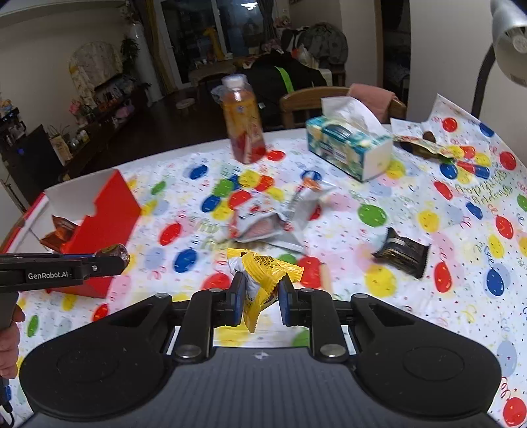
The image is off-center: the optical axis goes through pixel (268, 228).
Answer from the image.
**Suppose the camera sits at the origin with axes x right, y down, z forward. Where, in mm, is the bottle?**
(-41, -228, 431)

